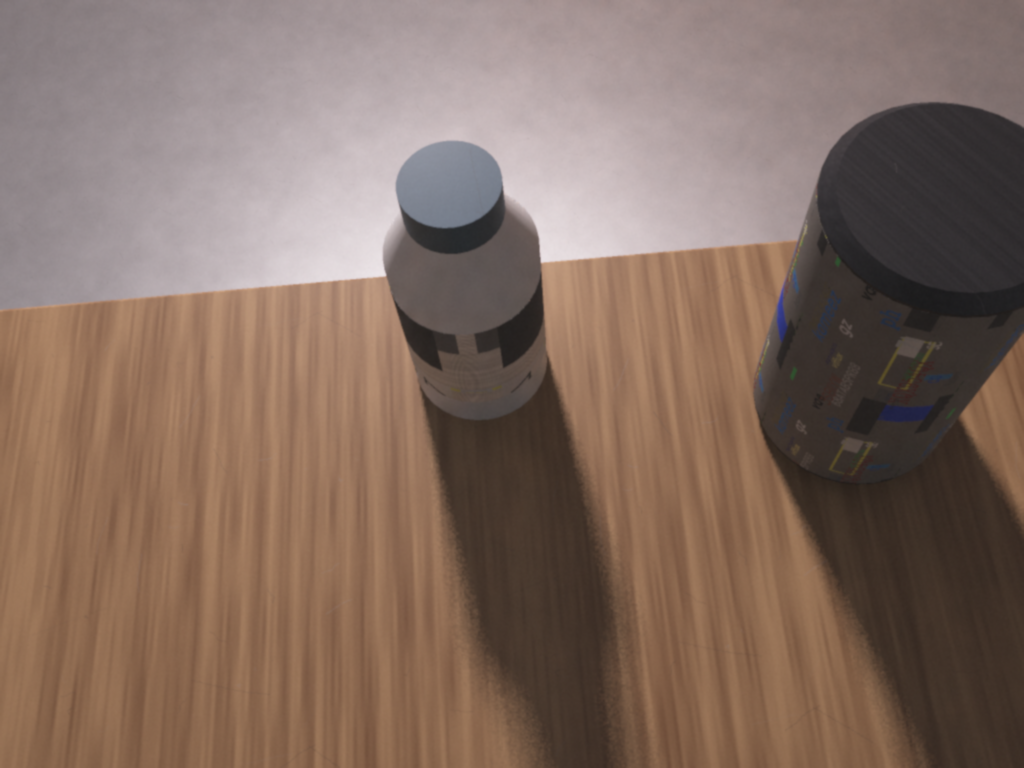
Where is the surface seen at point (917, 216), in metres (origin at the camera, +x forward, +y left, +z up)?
(0.264, -0.101, 0.042)

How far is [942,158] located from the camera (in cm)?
27.2

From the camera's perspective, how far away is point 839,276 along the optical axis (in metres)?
0.27

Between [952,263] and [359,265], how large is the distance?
1.30m

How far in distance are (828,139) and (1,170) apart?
124.5cm

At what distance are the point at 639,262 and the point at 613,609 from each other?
13.5 centimetres

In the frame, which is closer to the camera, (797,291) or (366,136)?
(797,291)

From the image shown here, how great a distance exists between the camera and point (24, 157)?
1.63m

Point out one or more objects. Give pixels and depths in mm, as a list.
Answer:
- bottle (466, 282): 308 mm

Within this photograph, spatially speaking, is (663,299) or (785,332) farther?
(663,299)

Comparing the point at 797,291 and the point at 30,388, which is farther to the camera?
the point at 30,388

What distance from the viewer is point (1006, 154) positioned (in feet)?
0.89

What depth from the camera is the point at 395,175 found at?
1.57 m

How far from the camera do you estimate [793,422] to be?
342 mm

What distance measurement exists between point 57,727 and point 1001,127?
1.090 feet

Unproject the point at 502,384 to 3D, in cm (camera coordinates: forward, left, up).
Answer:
(35.9, 0.3, 0.0)

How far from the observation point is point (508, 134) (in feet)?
5.23

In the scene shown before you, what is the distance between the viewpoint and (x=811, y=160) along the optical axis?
60.65 inches
